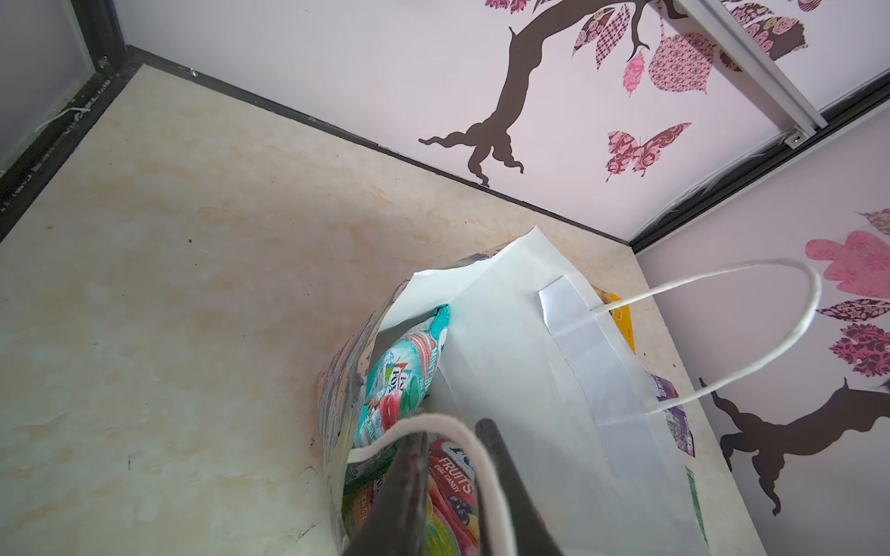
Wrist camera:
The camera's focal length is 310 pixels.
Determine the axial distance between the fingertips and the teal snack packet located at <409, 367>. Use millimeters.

Approx. 149 mm.

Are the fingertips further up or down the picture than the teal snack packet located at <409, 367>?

Down.

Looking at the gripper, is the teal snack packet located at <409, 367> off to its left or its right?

Left.

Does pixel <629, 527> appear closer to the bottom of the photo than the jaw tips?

Yes.

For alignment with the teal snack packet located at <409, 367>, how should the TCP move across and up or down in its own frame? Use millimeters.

Left: 34 mm and down: 113 mm.

